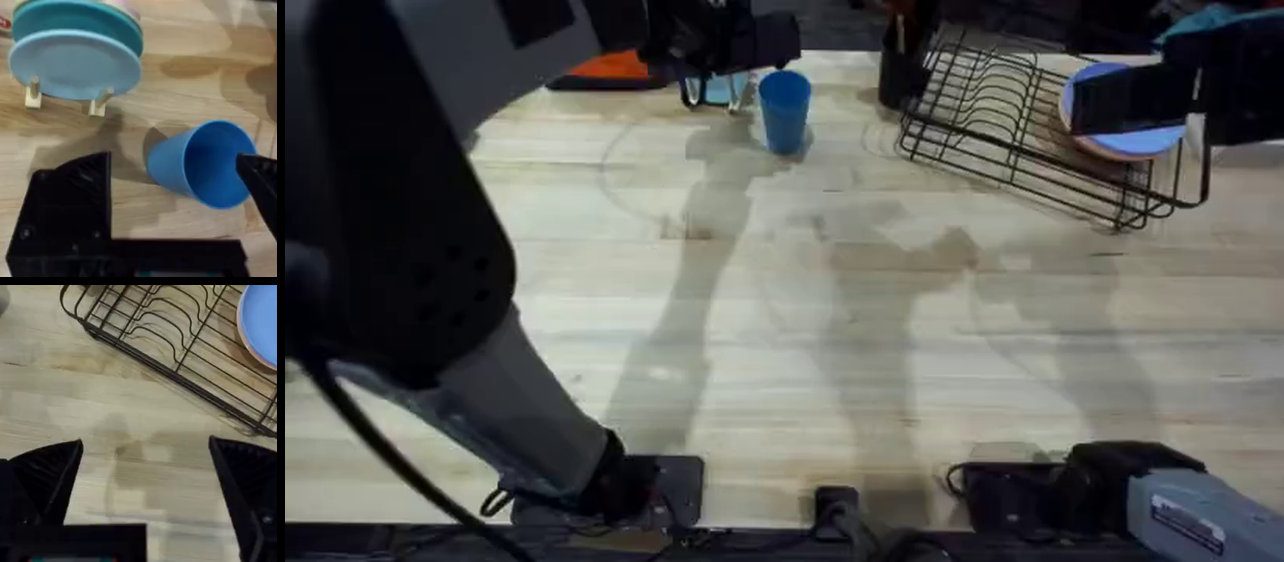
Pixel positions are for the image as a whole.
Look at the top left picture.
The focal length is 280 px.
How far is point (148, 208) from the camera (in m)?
0.32
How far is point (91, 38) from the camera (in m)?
0.20
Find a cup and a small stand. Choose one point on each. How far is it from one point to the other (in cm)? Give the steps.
Cup: at (205, 163), depth ≈ 29.6 cm
Small stand: at (33, 95), depth ≈ 27.2 cm
Gap across the image ≈ 18.9 cm
Depth gap = 29.6 - 27.2 = 2.4 cm
Distance = √(gap across the image² + depth gap²) = √(18.9² + 2.4²) = 19.1 cm
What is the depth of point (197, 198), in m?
0.24
